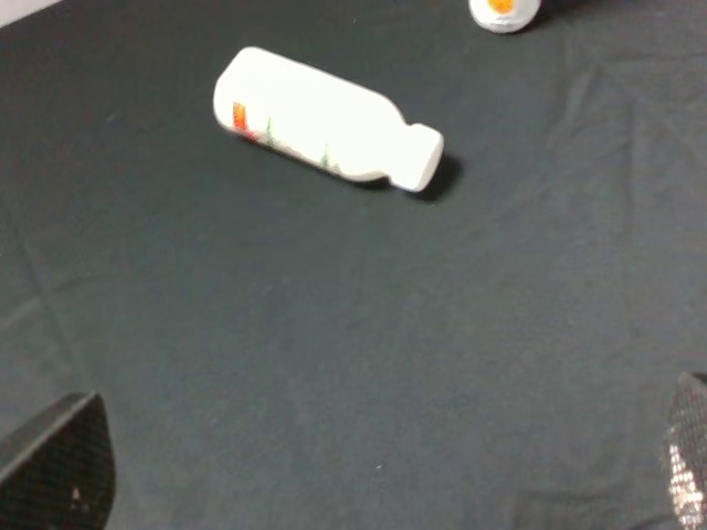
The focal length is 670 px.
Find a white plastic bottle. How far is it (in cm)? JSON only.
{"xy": [283, 104], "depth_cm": 43.6}
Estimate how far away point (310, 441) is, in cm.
38.6
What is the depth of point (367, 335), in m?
0.41
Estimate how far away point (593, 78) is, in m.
0.49
